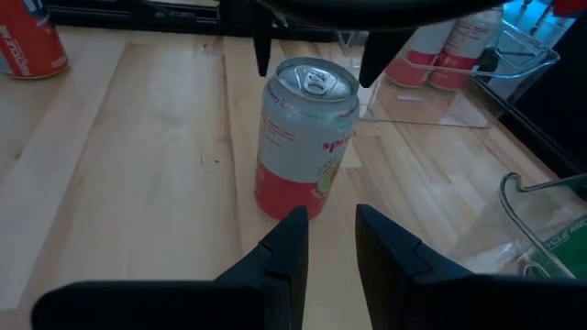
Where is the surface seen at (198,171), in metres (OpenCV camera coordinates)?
(-0.093, 0.005, 0.282)

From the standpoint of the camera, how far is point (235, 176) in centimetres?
28.6

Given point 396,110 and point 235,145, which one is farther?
point 396,110

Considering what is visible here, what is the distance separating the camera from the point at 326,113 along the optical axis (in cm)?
18.4

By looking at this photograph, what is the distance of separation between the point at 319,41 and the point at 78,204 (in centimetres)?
44.6

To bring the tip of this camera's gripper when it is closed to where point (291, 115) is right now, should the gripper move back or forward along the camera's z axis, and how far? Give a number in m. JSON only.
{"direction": "forward", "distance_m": 0.074}

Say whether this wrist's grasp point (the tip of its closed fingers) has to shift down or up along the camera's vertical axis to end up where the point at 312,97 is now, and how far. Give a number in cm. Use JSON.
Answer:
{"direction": "up", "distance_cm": 6.0}

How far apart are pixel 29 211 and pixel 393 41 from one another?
11.34 inches

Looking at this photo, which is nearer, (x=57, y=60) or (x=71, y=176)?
(x=71, y=176)

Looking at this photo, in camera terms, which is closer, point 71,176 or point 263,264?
point 263,264

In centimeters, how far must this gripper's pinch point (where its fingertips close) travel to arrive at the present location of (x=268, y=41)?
10.2

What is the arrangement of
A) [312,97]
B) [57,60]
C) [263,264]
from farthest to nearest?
[57,60] > [312,97] > [263,264]

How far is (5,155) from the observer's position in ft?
0.86

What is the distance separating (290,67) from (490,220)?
251 mm

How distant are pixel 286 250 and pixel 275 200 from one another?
17.0 centimetres

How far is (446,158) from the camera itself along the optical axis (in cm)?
35.6

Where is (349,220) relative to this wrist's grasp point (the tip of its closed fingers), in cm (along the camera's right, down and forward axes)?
(3.7, 3.0, 16.0)

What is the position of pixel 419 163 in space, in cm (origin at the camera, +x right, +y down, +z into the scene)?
(14.0, -0.4, 34.1)

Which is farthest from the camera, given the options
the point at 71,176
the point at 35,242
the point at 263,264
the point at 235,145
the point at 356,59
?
the point at 356,59

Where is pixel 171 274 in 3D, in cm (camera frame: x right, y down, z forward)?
(-9.0, 7.7, 21.2)

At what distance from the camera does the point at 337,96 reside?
0.615ft

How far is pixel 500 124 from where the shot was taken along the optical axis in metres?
0.43

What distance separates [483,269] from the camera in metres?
0.25

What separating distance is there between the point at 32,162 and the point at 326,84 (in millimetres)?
266

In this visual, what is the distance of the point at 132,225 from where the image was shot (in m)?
0.23

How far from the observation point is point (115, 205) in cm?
24.4

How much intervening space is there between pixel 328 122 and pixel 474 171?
24.9 centimetres
